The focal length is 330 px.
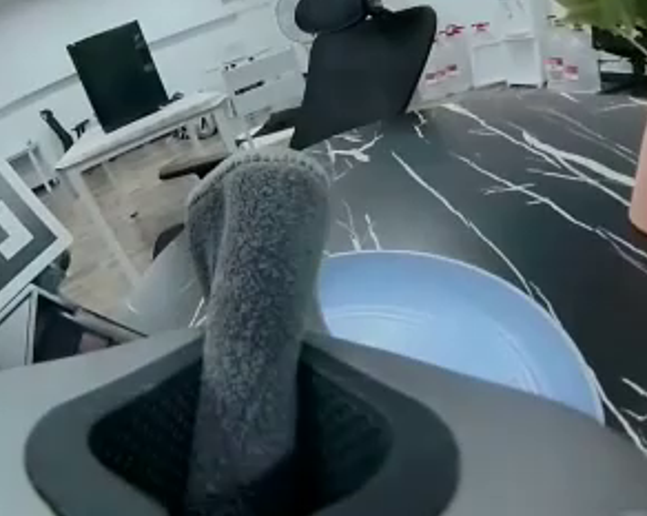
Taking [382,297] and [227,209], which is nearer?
[227,209]

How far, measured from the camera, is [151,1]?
10.907 feet

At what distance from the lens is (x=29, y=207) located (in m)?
0.13

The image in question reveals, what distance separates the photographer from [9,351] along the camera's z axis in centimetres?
11.5

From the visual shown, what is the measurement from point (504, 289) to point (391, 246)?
0.13 m

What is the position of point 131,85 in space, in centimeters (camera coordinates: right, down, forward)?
(-94.2, -82.4, 131.6)

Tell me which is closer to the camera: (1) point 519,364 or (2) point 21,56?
(1) point 519,364

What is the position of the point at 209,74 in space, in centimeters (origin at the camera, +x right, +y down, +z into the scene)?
(-165.0, -268.0, 420.6)

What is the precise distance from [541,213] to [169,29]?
5.17 meters

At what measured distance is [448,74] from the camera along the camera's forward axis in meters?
2.52

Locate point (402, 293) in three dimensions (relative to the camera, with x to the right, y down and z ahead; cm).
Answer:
(5.7, 2.6, 25.1)

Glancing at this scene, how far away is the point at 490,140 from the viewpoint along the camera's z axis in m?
0.42

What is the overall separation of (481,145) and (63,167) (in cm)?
146.3

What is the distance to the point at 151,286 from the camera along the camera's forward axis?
0.35 metres

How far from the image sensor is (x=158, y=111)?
1403 mm

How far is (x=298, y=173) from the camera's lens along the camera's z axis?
0.10 m

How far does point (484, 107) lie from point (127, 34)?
160.4cm

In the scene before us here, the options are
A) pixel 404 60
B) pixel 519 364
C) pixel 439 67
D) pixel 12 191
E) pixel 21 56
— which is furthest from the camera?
pixel 21 56

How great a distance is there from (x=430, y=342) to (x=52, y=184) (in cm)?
543.7

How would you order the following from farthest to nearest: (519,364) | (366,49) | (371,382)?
(366,49) > (519,364) > (371,382)

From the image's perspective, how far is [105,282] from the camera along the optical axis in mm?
1774

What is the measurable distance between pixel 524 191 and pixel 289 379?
1.096 ft

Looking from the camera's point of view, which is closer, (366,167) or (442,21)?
(366,167)
